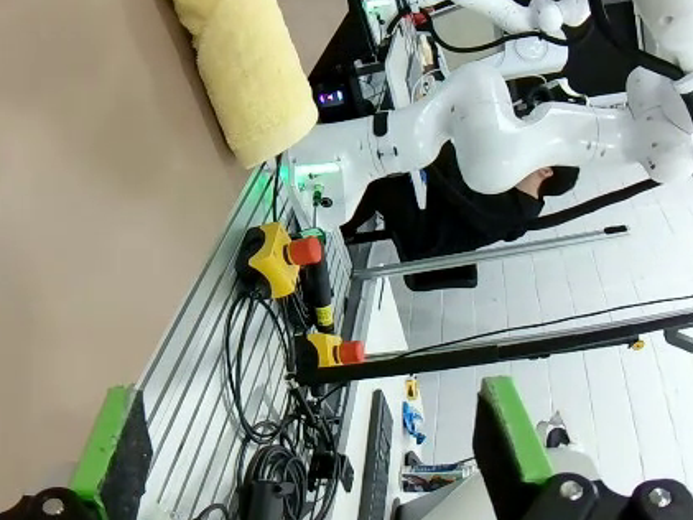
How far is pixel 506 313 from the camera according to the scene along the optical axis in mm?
2989

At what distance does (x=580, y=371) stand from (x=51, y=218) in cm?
255.9

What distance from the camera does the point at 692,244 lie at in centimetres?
286.6

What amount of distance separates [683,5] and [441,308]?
8.794 ft

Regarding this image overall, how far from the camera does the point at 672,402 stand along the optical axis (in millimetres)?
2153

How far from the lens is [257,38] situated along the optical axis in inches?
16.28

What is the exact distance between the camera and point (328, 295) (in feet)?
3.12

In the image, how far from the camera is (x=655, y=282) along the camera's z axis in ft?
9.06

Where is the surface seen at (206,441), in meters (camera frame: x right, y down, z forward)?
(-0.157, 0.209, 0.646)

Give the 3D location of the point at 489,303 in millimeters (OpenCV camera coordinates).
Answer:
(759, 233, 3089)

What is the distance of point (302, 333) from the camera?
36.92 inches

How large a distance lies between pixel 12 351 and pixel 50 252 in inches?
2.25

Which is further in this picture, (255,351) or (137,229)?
(255,351)

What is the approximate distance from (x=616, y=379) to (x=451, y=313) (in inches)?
39.21

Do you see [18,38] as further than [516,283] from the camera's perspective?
No

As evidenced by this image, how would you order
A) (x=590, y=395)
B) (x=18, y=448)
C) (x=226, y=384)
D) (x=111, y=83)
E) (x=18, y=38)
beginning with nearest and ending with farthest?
(x=18, y=448) → (x=18, y=38) → (x=111, y=83) → (x=226, y=384) → (x=590, y=395)

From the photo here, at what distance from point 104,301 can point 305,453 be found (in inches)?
24.77

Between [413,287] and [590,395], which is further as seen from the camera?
[413,287]

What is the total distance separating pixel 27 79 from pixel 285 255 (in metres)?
0.54

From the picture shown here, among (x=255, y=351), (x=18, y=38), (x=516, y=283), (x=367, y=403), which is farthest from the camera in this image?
(x=516, y=283)

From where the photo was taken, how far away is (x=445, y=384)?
2.66 metres

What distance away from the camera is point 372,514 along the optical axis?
1031 millimetres

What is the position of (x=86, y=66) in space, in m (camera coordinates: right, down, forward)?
(-0.151, -0.113, 0.312)
